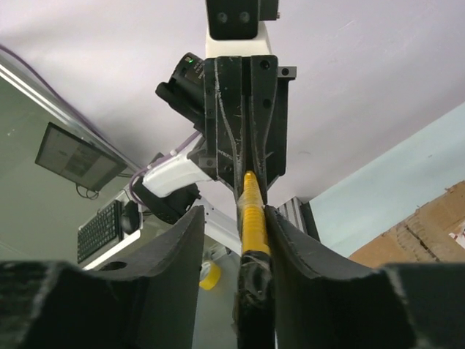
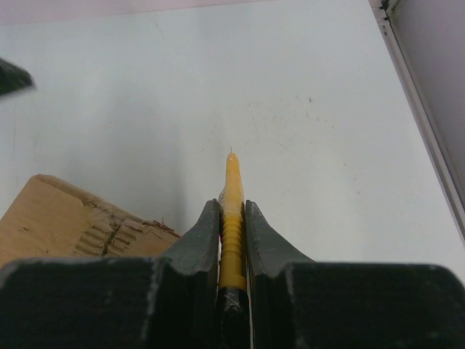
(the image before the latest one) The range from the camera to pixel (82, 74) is 749 mm.
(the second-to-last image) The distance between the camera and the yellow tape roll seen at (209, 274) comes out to 960 mm.
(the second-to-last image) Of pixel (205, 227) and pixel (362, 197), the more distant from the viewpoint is pixel (362, 197).
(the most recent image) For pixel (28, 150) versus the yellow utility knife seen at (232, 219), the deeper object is pixel (28, 150).
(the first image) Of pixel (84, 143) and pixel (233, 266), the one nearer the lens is pixel (84, 143).
